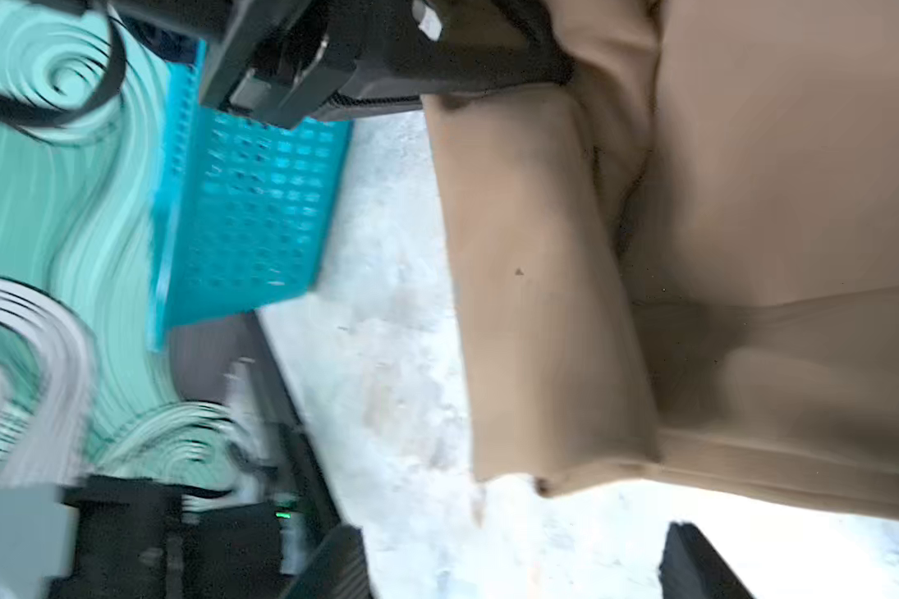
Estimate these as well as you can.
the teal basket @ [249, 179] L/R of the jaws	Left
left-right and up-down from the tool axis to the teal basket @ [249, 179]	Left 16.2 centimetres and down 3.8 centimetres
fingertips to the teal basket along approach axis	27.4 centimetres
